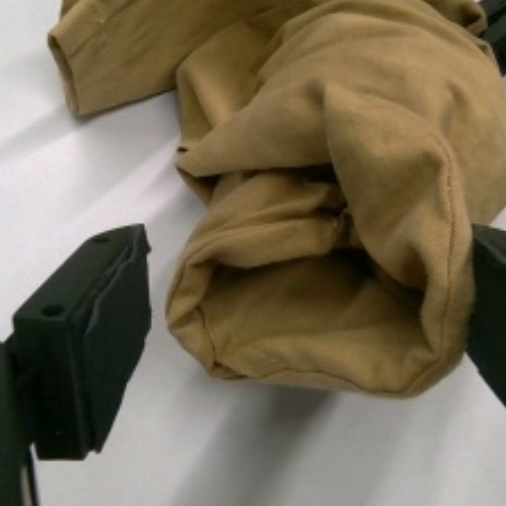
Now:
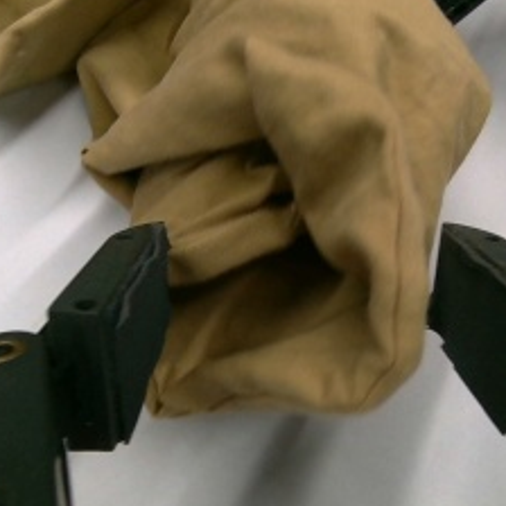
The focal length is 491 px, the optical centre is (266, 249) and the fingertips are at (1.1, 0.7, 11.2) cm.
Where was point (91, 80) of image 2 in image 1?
[188, 88]
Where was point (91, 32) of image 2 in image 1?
[186, 45]
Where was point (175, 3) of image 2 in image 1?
[268, 30]
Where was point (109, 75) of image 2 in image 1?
[205, 87]
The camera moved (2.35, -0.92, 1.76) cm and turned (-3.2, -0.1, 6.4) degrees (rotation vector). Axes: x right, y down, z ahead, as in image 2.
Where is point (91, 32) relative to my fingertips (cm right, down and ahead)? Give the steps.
Match in image 1: (186, 45)
Lens distortion: small
Without the rotation = (186, 45) rotated by (3.2, 0.1, -6.4) degrees = (161, 23)
Shift in x = 161 - 91 = 70 px
Pixels from centre = 161 - 266 = -105 px
Depth = (focal length * move right - pixels from centre * move ahead) / shift = (491 * 2.35 - (-105) * 1.76) / 70 = (1153.85 - (-184.8)) / 70 = 1338.65 / 70 = 19.1 cm
Right of the camera = (x - centre x) * depth / focal length = (91 - 266) * 19.1 / 491 = -6.8 cm
Down from the camera = (y - centre y) * depth / focal length = (32 - 249) * 19.1 / 491 = -8.4 cm
From the fingertips = (right, down, depth) - fingertips = (-6.8, -8.4, 19.1) - (1.1, 0.7, 11.2) = (-7.9, -9.1, 7.9) cm
Between the fingers? no
